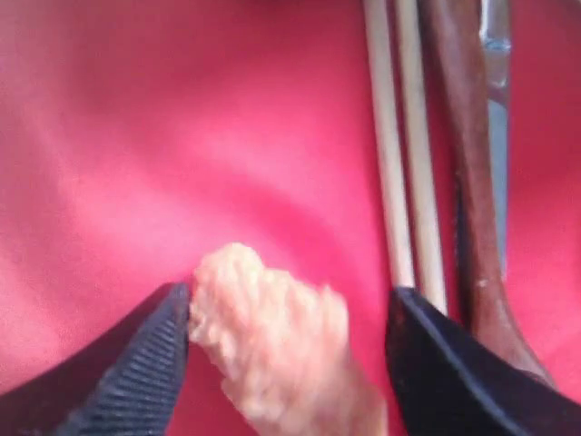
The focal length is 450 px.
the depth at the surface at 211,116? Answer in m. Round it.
0.13 m
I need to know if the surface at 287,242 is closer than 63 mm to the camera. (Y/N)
N
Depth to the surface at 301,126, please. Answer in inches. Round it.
5 in
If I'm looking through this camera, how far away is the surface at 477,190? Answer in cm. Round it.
13 cm
